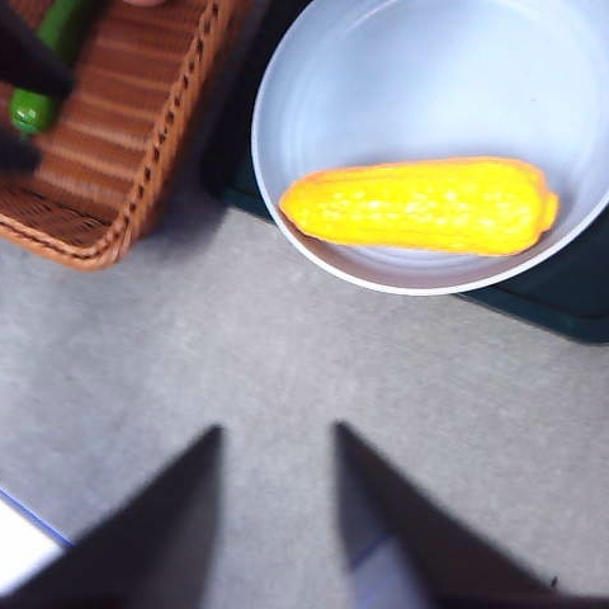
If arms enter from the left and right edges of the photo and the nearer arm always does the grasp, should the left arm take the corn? No.
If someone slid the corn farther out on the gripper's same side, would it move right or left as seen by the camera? Right.
